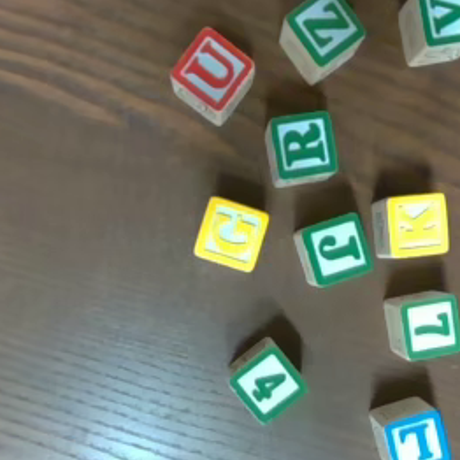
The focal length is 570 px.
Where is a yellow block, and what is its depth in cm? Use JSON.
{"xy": [234, 223], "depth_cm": 27.6}
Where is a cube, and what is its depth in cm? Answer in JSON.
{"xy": [215, 71], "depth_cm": 26.9}
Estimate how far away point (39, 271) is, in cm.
29.8
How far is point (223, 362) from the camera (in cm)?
31.1
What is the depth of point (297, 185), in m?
0.307
